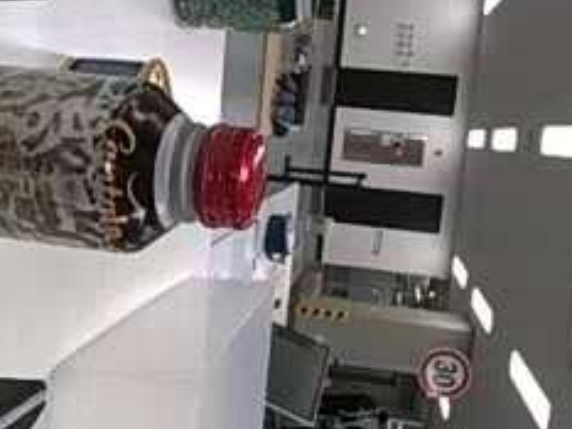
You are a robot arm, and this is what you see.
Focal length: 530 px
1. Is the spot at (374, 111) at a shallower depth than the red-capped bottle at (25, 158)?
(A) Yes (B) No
B
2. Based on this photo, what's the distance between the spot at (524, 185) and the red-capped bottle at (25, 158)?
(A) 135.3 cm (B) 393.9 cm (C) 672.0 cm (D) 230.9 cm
C
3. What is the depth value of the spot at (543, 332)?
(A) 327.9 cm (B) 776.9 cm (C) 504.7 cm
C
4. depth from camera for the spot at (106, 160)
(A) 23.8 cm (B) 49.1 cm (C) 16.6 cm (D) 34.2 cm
C
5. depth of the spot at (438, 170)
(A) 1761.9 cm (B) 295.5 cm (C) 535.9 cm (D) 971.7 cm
D
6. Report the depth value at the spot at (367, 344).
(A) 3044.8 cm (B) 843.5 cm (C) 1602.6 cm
B
